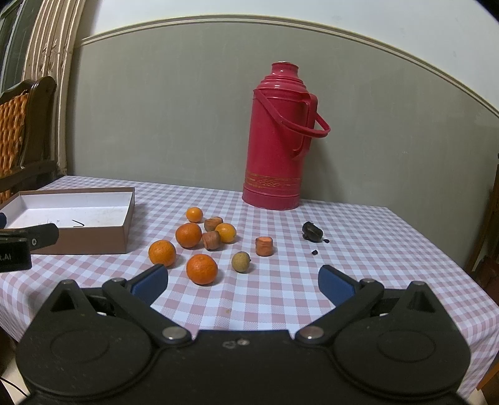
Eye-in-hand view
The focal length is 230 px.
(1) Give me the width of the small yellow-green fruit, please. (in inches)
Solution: 1.0 inches
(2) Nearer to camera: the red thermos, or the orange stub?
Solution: The orange stub
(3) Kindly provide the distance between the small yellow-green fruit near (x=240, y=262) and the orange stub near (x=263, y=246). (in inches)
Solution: 2.4 inches
